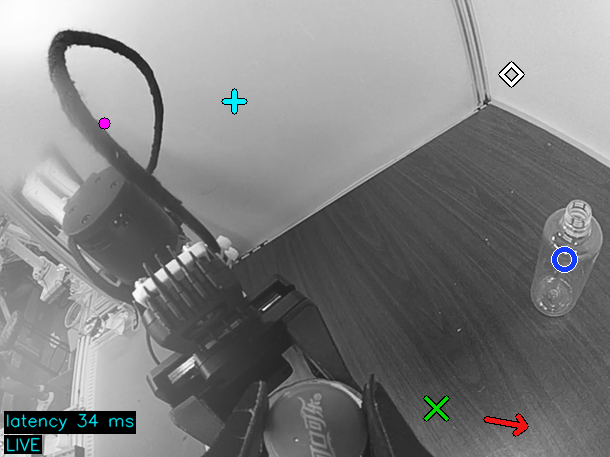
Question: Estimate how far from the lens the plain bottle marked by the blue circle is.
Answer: 249 mm.

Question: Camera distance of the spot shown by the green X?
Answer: 327 mm.

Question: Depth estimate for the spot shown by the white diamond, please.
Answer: 551 mm.

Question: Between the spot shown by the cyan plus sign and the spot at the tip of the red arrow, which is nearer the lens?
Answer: The spot at the tip of the red arrow.

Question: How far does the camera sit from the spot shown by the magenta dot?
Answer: 460 mm.

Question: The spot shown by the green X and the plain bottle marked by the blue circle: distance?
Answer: 226 mm.

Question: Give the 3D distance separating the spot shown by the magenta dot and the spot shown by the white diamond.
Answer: 807 mm.

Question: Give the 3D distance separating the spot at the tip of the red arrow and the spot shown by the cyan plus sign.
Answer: 644 mm.

